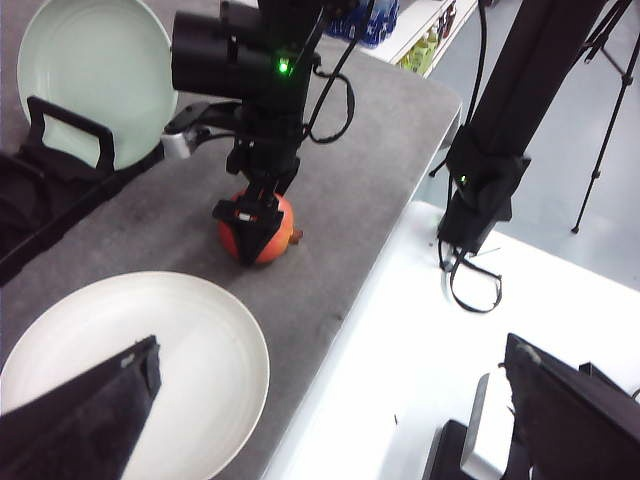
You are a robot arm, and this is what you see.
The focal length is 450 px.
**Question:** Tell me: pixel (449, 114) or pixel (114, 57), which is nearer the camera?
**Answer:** pixel (114, 57)

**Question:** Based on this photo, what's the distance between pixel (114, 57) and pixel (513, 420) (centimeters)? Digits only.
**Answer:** 56.9

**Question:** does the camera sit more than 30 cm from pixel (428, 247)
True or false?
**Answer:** true

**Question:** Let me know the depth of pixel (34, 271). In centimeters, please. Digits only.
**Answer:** 43.7

